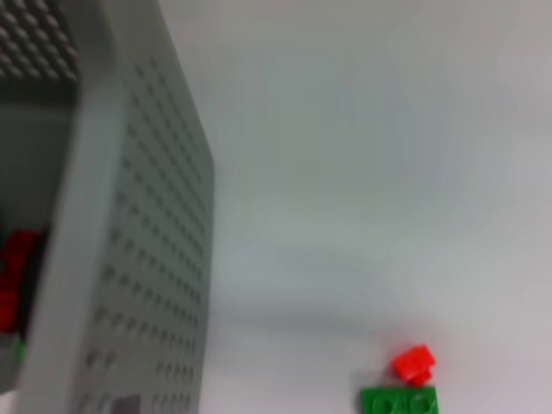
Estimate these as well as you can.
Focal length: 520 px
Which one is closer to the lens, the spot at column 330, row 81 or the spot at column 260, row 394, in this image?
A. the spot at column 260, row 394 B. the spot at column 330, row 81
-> A. the spot at column 260, row 394
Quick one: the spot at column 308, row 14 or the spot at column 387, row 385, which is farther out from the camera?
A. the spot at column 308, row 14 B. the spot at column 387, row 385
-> A. the spot at column 308, row 14
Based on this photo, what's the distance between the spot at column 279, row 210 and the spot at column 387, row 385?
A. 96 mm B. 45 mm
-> A. 96 mm
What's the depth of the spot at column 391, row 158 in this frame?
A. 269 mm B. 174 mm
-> A. 269 mm
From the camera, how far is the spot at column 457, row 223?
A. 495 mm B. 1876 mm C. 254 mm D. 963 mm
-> C. 254 mm
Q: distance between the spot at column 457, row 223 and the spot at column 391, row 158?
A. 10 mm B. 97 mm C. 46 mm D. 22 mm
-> C. 46 mm
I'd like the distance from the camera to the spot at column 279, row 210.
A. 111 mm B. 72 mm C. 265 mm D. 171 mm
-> C. 265 mm
